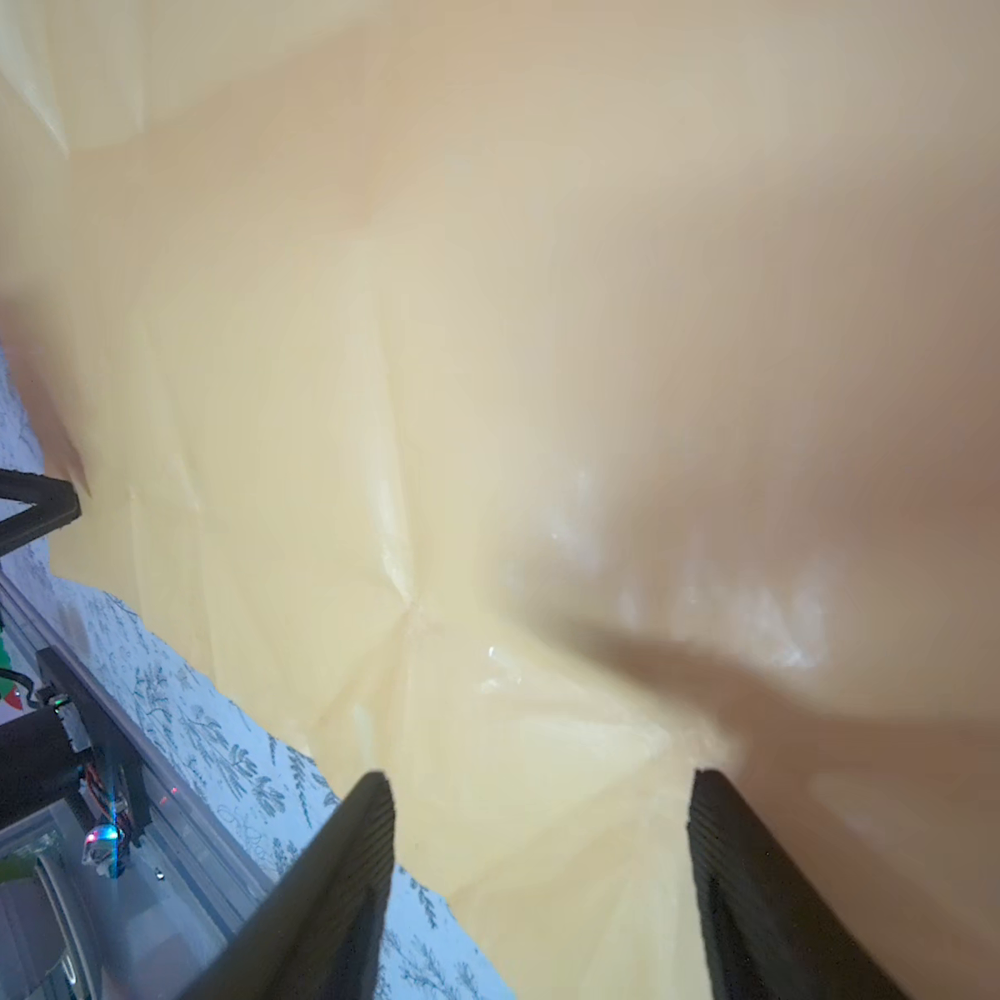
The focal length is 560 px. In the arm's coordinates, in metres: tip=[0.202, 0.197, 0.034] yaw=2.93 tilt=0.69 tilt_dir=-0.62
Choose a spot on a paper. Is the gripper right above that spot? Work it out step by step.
Paper: pixel (643, 390)
Spot straight below the gripper: (620, 734)
Error right in the image ≈ 0.004 m
Error up in the image ≈ 0.065 m
Image right, in the arm's axes = (cos(yaw), sin(yaw)) = (cos(2.93), sin(2.93)) = (-0.978, 0.210)
Image up, in the arm's axes = (-sin(yaw), cos(yaw)) = (-0.210, -0.978)
Move = error right × image right + error up × image up = 0.004 × (-0.978, 0.210) + 0.065 × (-0.210, -0.978) = (-0.018, -0.063) m
Target = tip + move = (0.202, 0.197) + (-0.018, -0.063) = (0.184, 0.134) m
Distance to move = √((-0.018)² + (-0.063)²) = 0.066 m
Lined up (within 0.02 m)? 0.066 ≥ 0.02, so no
